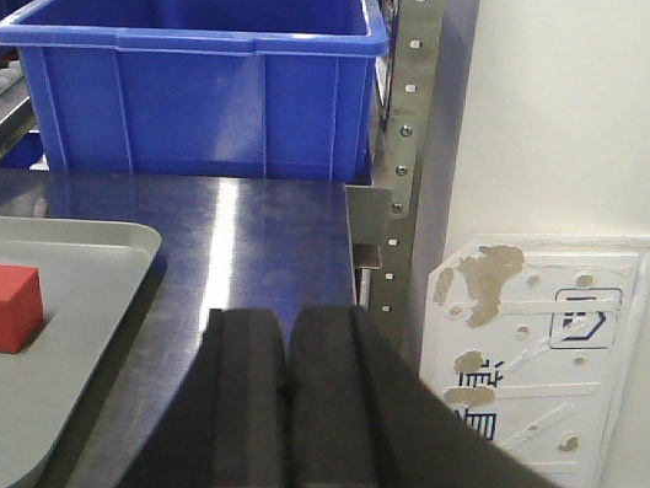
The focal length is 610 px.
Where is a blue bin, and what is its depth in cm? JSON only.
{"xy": [205, 59], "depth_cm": 55.4}
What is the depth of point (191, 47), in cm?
53.9
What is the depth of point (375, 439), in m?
0.078
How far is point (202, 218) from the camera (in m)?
0.512
